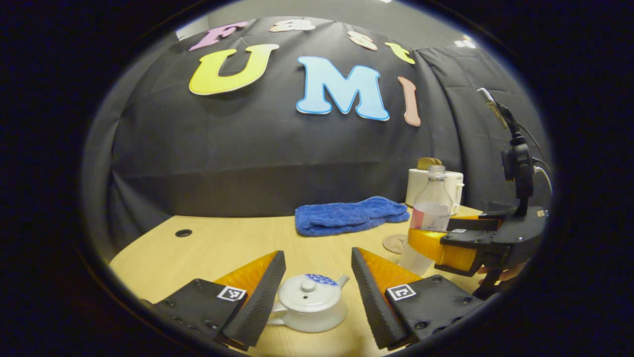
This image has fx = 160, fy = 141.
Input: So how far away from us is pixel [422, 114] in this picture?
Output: 546 mm
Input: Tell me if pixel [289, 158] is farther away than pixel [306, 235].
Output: yes
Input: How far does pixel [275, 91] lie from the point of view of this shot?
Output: 443 mm
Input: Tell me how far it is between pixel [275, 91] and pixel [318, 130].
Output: 220 mm
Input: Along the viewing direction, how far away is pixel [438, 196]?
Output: 166 mm
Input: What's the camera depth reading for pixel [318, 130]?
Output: 487 mm
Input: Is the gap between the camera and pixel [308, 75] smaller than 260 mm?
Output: no
